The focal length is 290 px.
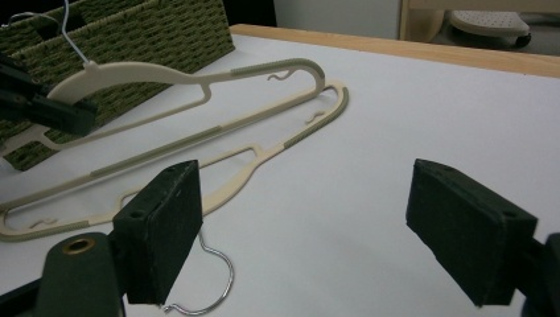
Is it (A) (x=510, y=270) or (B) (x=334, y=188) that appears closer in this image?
(A) (x=510, y=270)

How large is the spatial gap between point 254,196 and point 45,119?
0.579ft

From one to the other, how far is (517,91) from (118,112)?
49.2 cm

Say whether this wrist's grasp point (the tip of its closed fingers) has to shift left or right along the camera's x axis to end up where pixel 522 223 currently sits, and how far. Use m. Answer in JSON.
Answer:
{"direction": "right", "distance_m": 0.044}

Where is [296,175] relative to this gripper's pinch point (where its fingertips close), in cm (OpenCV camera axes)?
(0.7, 0.9, 15.3)

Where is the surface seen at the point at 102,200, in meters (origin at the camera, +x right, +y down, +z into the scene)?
(-0.180, 0.043, 0.290)

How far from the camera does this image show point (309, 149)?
287 mm

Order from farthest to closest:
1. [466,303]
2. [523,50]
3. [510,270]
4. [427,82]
[523,50] > [427,82] > [466,303] > [510,270]

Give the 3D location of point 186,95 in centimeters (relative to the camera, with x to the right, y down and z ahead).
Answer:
(-13.8, -9.3, 42.9)

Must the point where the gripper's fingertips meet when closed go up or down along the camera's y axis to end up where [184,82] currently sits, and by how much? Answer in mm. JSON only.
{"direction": "up", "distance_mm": 79}

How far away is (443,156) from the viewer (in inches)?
9.73

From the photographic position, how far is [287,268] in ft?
0.66

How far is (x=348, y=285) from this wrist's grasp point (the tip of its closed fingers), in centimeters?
11.0

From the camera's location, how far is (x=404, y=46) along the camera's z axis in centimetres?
44.7

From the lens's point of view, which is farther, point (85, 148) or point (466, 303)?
point (85, 148)

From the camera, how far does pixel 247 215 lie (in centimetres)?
24.1

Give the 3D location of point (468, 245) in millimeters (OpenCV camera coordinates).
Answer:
(48, 22, 73)

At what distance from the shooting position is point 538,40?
1446 millimetres

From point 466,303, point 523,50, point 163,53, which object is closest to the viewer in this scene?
point 466,303

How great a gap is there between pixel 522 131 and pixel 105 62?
47.7cm

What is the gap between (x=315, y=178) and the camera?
25.7 centimetres

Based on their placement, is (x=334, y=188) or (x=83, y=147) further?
(x=83, y=147)

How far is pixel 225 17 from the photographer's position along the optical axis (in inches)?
19.23

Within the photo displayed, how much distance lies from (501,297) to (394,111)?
0.857ft

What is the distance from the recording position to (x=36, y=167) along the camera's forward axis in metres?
0.36

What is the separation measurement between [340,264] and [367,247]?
0.077ft
